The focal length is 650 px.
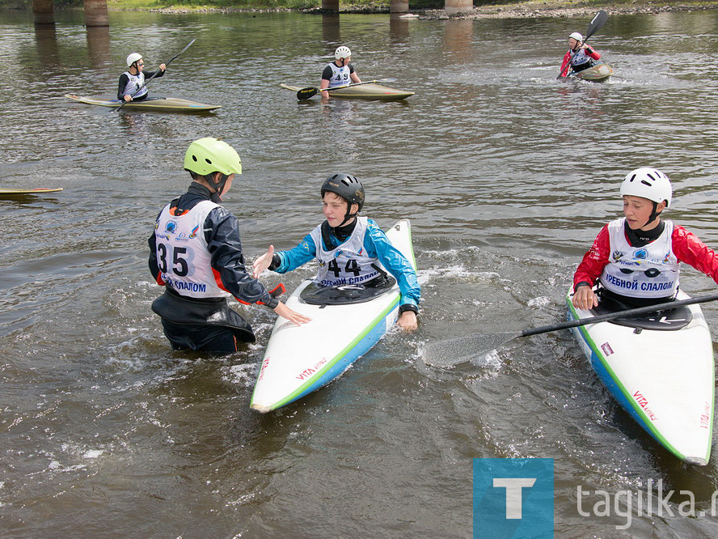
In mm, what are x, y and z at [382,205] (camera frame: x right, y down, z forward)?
(332, -896, 9114)

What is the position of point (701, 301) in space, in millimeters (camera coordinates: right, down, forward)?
(2338, 218, 4487)

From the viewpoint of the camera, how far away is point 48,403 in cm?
465

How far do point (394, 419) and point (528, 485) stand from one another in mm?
1026

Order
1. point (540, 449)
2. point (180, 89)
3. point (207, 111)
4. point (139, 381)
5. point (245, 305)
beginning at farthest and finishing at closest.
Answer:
point (180, 89)
point (207, 111)
point (245, 305)
point (139, 381)
point (540, 449)

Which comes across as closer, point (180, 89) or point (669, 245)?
point (669, 245)

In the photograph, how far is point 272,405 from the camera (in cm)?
431

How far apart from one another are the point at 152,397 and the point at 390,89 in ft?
43.1

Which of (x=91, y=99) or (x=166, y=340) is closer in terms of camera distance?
(x=166, y=340)

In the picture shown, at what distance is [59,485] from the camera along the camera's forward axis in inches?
152

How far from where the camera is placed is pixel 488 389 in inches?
190

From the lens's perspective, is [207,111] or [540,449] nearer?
[540,449]

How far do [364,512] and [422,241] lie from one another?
450 cm

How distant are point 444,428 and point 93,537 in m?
2.23

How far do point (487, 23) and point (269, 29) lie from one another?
12268mm

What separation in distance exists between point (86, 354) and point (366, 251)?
2458mm

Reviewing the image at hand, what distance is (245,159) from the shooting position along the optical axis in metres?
11.7

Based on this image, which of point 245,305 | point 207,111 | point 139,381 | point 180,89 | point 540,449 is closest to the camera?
point 540,449

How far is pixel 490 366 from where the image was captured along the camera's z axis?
16.9 ft

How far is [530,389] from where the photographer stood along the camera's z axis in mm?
4815

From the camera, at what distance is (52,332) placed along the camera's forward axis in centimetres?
566

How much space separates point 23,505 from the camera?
3.69 meters

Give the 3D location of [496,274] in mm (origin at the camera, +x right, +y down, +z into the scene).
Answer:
(1428, 55, 6825)
